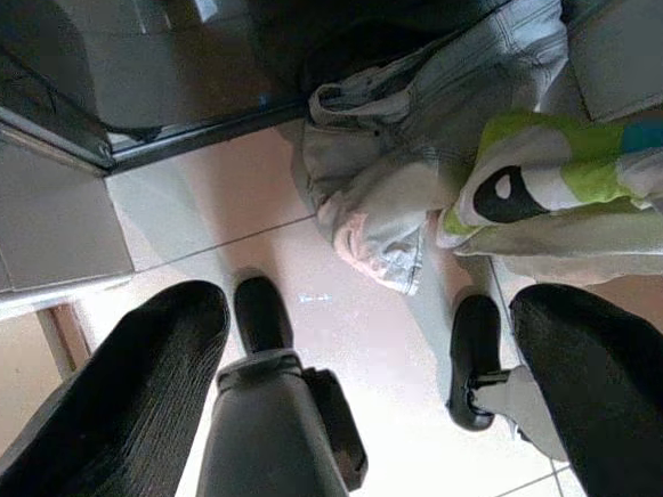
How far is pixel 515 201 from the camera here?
34.6 cm

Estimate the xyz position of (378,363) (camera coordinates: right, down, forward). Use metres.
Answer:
(0.067, 0.162, 0.651)

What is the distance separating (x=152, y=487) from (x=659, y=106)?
27.65 inches

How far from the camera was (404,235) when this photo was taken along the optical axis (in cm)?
58.8

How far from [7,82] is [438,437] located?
648mm

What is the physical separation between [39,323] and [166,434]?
1.932 feet

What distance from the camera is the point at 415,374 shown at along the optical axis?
65.8cm

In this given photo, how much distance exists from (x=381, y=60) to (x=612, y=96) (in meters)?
0.320

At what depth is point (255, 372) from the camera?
31.7 centimetres

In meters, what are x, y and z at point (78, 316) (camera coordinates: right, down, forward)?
(-0.329, 0.089, 0.605)

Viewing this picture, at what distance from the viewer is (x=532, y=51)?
61.6 centimetres

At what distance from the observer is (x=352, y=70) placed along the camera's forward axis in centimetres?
59.2

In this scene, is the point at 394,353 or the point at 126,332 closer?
the point at 126,332

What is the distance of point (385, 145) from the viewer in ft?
1.980

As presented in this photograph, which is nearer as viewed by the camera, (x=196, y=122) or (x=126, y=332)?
(x=126, y=332)

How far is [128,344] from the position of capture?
0.230 feet

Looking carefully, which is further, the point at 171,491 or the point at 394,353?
the point at 394,353

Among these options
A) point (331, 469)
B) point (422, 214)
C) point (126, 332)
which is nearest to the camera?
point (126, 332)

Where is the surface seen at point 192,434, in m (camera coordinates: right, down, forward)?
(-0.027, 0.036, 0.089)

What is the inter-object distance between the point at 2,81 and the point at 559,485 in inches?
32.80

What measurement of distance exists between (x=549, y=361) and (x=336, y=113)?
1.732 ft

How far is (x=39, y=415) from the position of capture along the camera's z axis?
0.061 m

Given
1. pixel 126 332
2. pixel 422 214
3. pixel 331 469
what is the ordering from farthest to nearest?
pixel 422 214, pixel 331 469, pixel 126 332
